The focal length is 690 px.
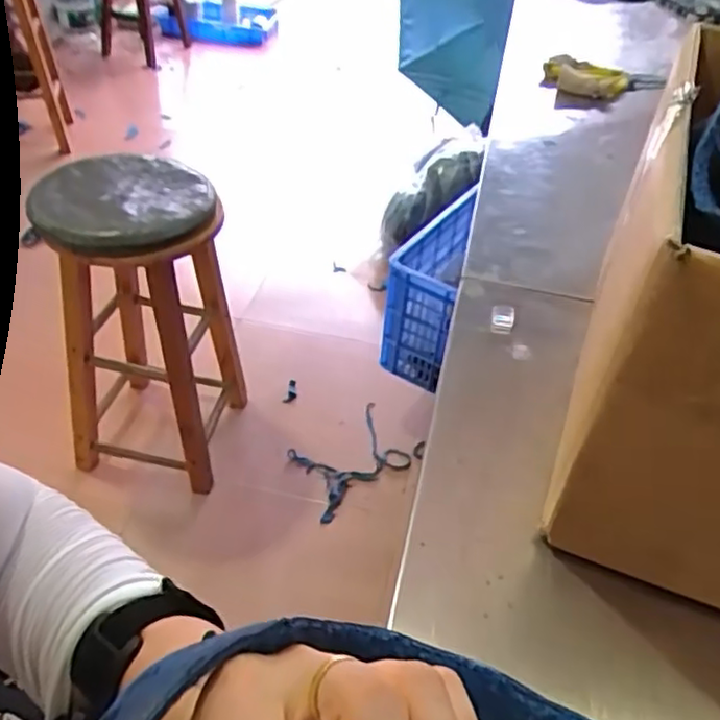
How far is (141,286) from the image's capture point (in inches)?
55.93

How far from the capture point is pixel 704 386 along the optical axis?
0.955 ft

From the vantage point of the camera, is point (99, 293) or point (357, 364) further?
point (357, 364)

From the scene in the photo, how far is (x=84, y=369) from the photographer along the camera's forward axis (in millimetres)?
1316

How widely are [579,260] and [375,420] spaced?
40.86 inches

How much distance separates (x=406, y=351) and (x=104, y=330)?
0.641 meters

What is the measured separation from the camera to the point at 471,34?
2.667 meters

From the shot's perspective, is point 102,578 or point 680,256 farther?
point 102,578

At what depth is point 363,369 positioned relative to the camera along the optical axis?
1.755 m

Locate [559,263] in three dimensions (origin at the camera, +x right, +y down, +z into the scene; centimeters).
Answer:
(18.6, -9.0, 63.8)

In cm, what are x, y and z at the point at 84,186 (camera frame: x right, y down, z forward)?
(-45.8, -28.8, 114.0)

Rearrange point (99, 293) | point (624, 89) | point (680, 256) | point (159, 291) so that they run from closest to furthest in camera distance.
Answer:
point (680, 256) < point (624, 89) < point (159, 291) < point (99, 293)

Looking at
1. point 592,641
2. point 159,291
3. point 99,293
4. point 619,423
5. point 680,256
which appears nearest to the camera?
point 680,256

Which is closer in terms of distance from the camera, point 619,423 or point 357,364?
point 619,423

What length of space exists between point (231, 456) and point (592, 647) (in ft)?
4.111

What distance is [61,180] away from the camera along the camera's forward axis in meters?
1.150

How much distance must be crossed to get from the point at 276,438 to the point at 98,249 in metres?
0.673

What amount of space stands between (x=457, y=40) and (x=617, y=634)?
2719mm

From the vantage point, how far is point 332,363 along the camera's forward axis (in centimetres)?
179.4

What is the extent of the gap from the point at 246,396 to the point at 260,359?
147mm

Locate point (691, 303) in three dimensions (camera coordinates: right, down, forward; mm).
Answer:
(132, -23, 275)

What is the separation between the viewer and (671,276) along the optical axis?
273 mm

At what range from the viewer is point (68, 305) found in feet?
3.976
